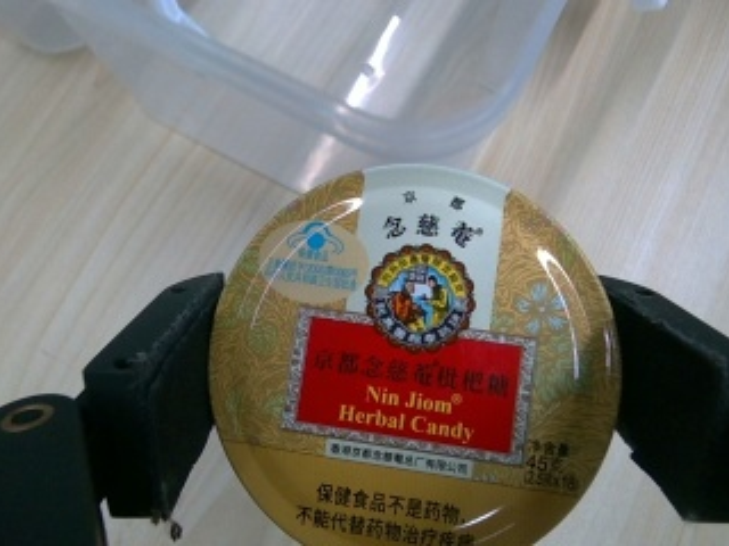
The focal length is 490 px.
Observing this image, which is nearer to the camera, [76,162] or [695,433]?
[695,433]

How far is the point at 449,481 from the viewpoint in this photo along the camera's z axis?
0.077 m

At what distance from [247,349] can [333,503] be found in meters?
0.028

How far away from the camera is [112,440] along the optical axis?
0.066m

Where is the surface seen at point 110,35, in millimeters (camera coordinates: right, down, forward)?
(-92, -86, 176)

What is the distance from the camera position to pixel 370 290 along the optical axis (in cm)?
7.9

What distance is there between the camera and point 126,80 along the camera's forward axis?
216mm

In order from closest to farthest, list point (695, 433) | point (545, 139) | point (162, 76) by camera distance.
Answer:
1. point (695, 433)
2. point (162, 76)
3. point (545, 139)

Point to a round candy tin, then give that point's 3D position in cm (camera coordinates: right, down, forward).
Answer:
(413, 365), at (0.8, 1.4, 7.8)

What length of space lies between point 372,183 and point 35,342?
8.43 inches

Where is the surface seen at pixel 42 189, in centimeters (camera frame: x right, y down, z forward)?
(-16.1, -4.1, 24.2)

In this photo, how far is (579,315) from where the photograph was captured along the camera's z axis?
78mm

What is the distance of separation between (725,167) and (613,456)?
150 mm

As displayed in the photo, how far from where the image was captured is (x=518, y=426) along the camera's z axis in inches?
3.03

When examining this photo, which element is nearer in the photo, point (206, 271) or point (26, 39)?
point (206, 271)

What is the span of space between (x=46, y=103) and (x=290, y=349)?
0.835 feet

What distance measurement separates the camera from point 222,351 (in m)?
0.080

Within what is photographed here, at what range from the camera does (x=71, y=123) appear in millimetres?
250
